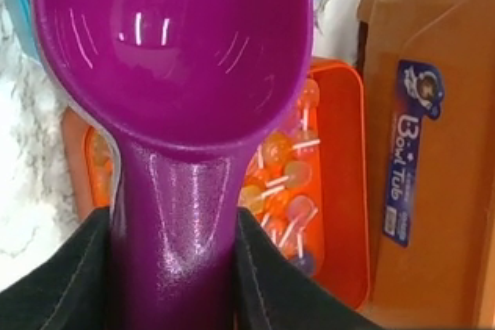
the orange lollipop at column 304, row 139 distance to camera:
44 cm
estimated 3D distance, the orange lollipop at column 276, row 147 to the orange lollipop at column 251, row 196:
4 cm
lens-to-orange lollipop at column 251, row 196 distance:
43 cm
